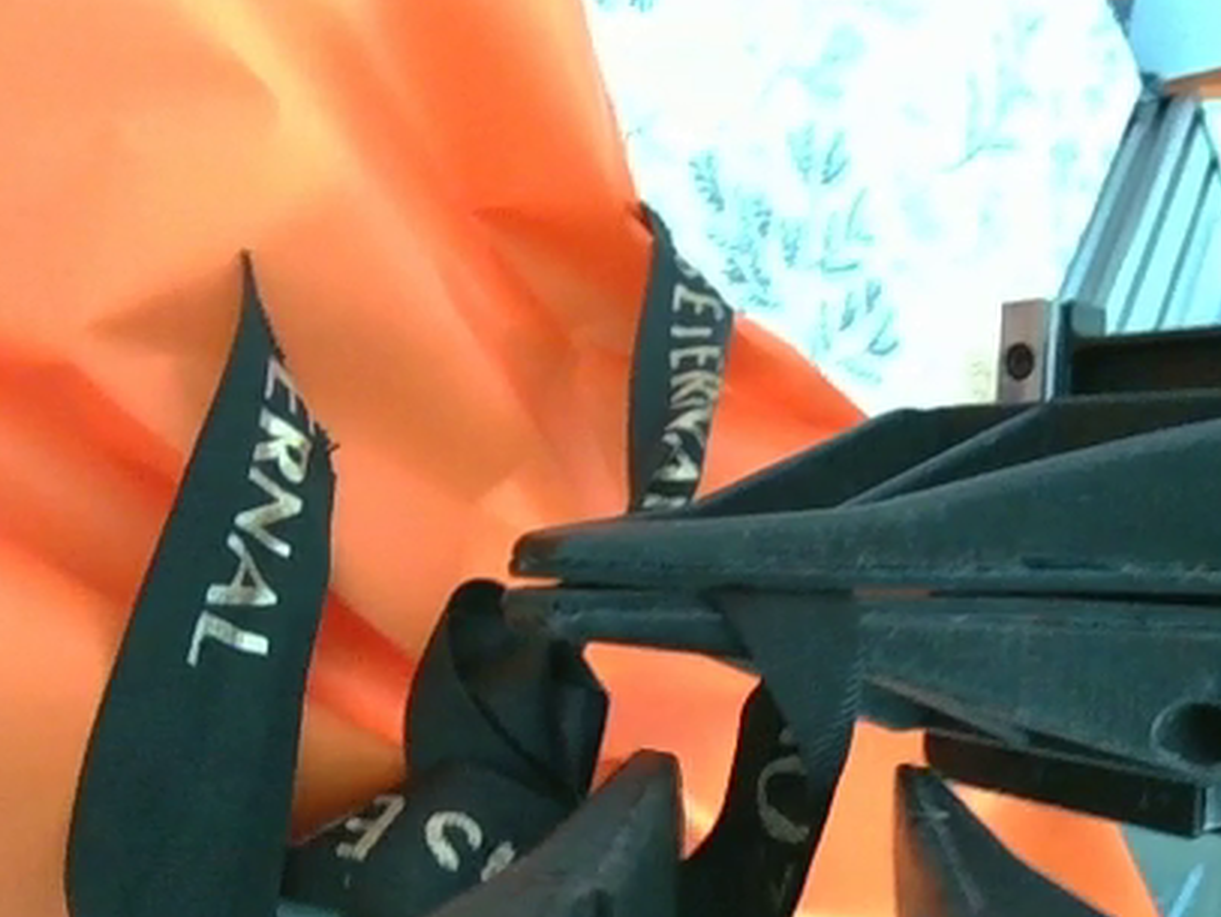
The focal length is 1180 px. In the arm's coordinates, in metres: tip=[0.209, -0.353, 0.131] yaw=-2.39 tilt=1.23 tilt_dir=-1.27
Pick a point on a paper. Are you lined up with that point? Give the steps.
Paper: at (127, 211)
Spot straight below the gripper: (783, 781)
Error right in the image ≈ -0.061 m
Error up in the image ≈ 0.074 m
Image right, in the arm's axes = (cos(yaw), sin(yaw)) = (cos(-2.39), sin(-2.39)) = (-0.731, -0.683)
Image up, in the arm's axes = (-sin(yaw), cos(yaw)) = (0.683, -0.731)
Move = error right × image right + error up × image up = -0.061 × (-0.731, -0.683) + 0.074 × (0.683, -0.731) = (0.095, -0.012) m
Target = tip + move = (0.209, -0.353) + (0.095, -0.012) = (0.304, -0.365) m
Length of the move = √(0.095² + (-0.012)²) = 0.096 m
Lined up (within 0.02 m)? 0.096 ≥ 0.02, so no
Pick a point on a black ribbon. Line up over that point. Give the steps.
Black ribbon: at (199, 665)
Spot straight below the gripper: (783, 781)
Error right in the image ≈ -0.044 m
Error up in the image ≈ 0.016 m
Image right, in the arm's axes = (cos(yaw), sin(yaw)) = (cos(-2.39), sin(-2.39)) = (-0.731, -0.683)
Image up, in the arm's axes = (-sin(yaw), cos(yaw)) = (0.683, -0.731)
Move = error right × image right + error up × image up = -0.044 × (-0.731, -0.683) + 0.016 × (0.683, -0.731) = (0.043, 0.018) m
Target = tip + move = (0.209, -0.353) + (0.043, 0.018) = (0.252, -0.335) m
Length of the move = √(0.043² + 0.018²) = 0.047 m
Lined up to begin with (within 0.02 m)? 0.047 ≥ 0.02, so no
